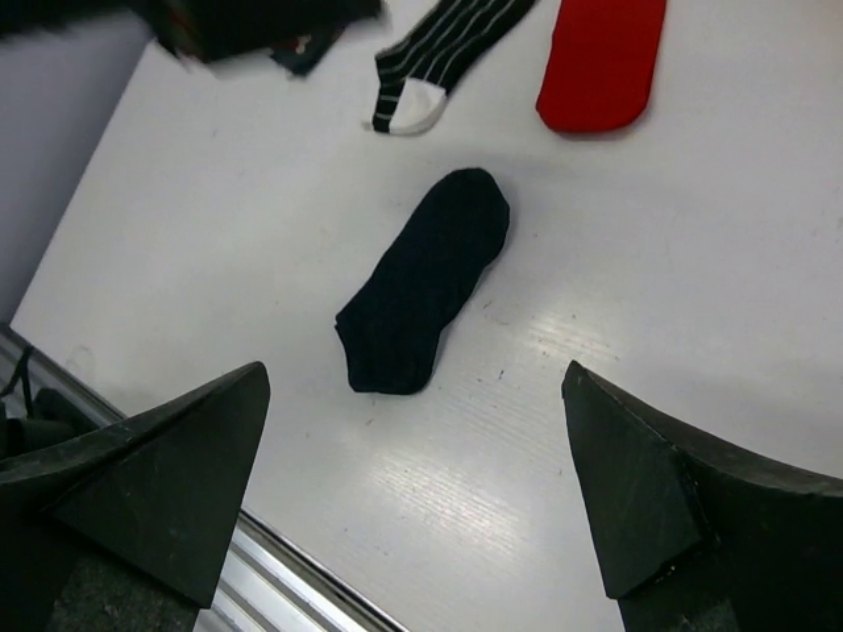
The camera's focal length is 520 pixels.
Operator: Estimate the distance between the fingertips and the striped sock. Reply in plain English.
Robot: It's 382 mm.
